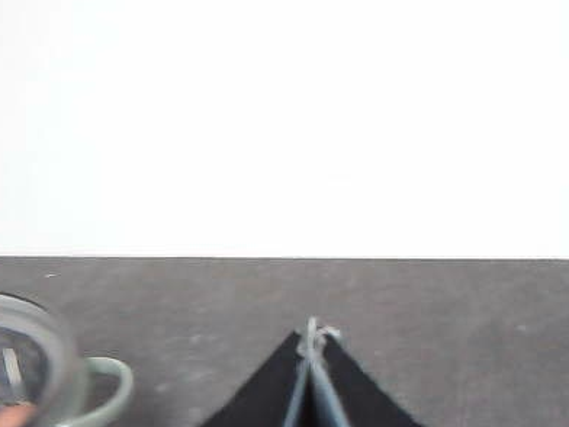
[request] distance camera the spot at pixel (41, 244)
Measure in m. Leave out the unit.
[reply] 0.87
[request] Along the viewing direction, how far away is the spot at pixel (386, 238), in m? Leave out the unit.
[reply] 0.85
[request] Can you tell how far the spot at pixel (235, 157) is from the camera, in m? Leave out the unit.
[reply] 0.81
